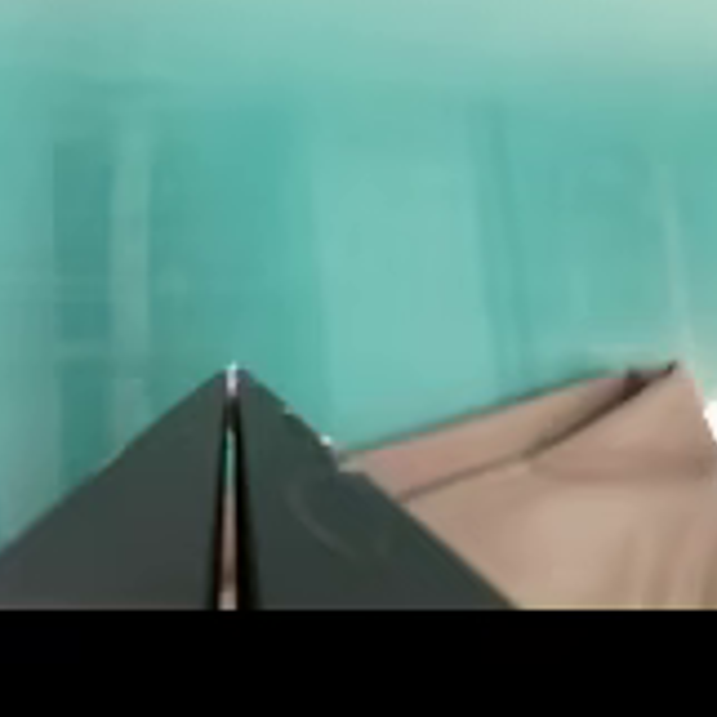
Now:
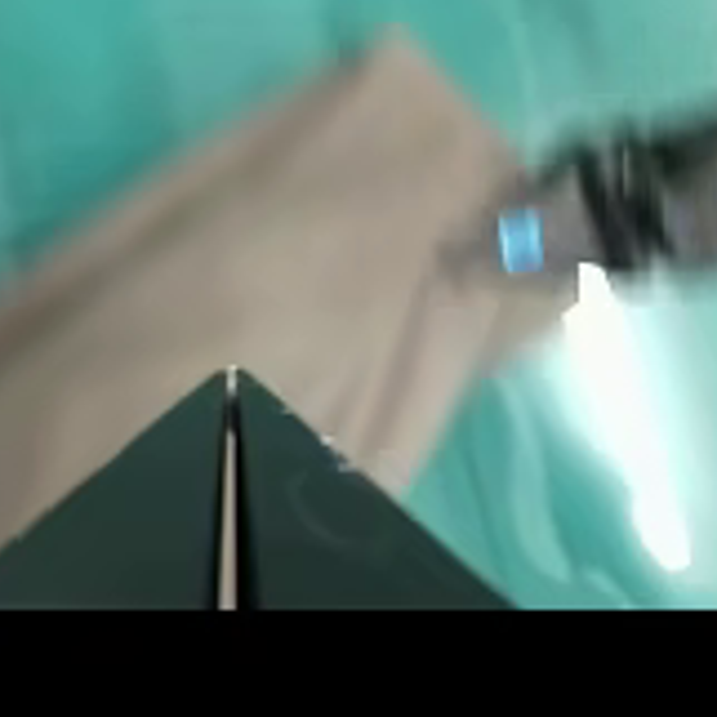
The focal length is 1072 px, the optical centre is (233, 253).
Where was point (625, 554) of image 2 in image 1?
out of view
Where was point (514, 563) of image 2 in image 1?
out of view
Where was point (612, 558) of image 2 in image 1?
out of view
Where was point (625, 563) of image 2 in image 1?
out of view
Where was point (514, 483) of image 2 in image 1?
out of view
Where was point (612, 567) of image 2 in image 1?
out of view
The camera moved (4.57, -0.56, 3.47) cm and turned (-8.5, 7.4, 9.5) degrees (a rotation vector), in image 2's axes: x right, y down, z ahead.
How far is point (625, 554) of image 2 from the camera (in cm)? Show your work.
Same point in image 1: out of view, so can't triangulate
Depth by eye ~ 54.9 cm
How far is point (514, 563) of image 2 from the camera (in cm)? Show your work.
Same point in image 1: out of view, so can't triangulate
Depth by eye ~ 52.7 cm
